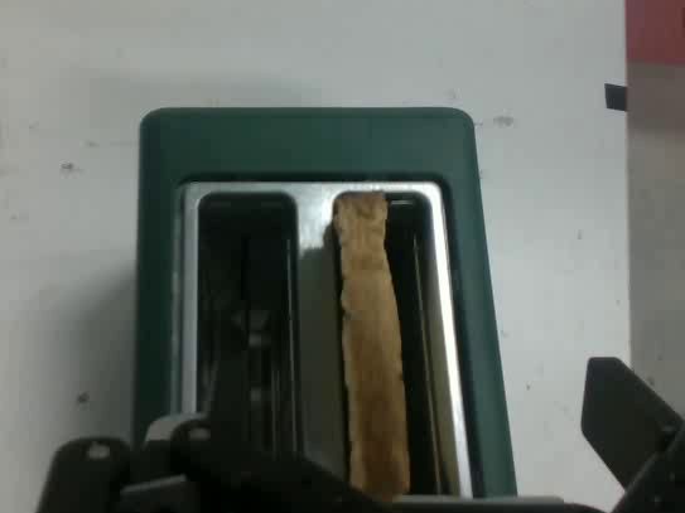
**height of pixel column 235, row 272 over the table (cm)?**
8.8

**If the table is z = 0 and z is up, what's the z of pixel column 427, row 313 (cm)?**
15.1

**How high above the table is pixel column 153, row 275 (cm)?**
15.6

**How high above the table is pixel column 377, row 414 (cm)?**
20.8

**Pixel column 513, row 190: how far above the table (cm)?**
0.0

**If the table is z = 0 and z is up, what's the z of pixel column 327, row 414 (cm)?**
16.0

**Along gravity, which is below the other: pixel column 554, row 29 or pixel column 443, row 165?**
pixel column 554, row 29

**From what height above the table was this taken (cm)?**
41.1

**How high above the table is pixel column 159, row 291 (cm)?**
15.6

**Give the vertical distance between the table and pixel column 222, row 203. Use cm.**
15.1

